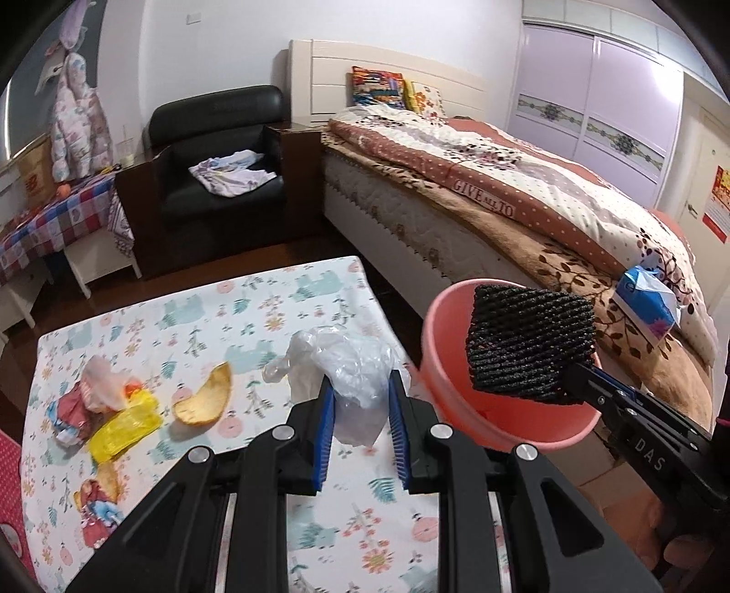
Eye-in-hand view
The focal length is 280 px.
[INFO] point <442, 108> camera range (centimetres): 160
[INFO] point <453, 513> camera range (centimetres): 5
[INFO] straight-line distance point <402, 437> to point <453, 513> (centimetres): 3
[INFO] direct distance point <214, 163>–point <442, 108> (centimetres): 159
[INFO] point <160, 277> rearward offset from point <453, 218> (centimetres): 44
